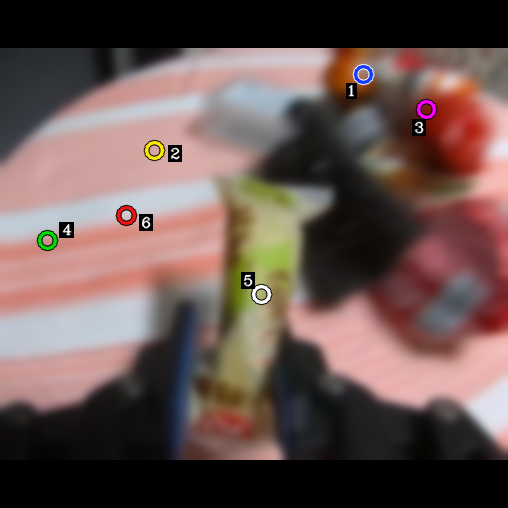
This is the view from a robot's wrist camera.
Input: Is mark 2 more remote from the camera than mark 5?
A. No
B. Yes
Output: B
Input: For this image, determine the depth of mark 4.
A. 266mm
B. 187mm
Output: B
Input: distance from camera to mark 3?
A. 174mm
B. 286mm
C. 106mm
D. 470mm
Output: A
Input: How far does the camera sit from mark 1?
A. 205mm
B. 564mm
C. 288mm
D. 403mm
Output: A
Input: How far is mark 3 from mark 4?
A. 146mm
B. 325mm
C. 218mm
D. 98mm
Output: C
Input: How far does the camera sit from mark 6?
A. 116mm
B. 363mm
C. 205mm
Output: C
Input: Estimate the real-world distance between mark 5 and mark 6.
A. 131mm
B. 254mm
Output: A
